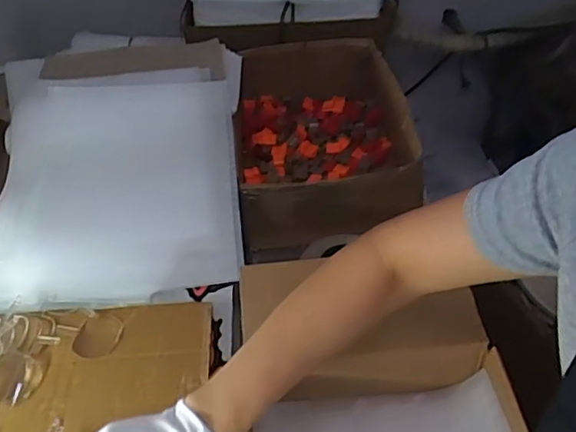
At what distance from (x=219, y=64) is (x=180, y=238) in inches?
22.08

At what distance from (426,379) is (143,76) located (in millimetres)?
606

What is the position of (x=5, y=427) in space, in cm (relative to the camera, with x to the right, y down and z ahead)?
(-26.1, 19.6, 53.2)

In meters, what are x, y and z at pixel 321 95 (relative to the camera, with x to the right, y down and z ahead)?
(0.070, -0.252, 1.204)

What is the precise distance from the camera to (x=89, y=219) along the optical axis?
0.715 m

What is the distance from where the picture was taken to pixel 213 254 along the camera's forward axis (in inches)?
26.32

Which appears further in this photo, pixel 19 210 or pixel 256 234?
pixel 256 234

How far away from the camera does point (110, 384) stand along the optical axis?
0.563 metres

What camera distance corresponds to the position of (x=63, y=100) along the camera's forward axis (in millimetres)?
842

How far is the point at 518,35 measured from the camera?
193.4cm

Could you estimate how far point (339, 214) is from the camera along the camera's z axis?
2.726 ft

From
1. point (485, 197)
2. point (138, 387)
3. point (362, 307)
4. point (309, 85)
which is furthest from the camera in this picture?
point (309, 85)

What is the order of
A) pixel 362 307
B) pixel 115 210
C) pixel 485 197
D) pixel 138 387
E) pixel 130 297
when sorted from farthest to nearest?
pixel 115 210
pixel 130 297
pixel 138 387
pixel 362 307
pixel 485 197

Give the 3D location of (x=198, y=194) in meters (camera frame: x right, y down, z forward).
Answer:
(-0.115, -0.028, 0.742)

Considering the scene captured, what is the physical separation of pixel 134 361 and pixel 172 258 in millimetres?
130

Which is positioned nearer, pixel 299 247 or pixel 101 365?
pixel 101 365

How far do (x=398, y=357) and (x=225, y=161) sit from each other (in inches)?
14.00

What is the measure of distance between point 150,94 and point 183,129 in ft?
0.305

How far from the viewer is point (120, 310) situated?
0.625 m

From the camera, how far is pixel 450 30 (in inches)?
73.00

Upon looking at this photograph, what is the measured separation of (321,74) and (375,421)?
2.563ft

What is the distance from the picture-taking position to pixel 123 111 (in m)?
0.837

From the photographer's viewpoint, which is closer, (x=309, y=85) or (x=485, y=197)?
(x=485, y=197)
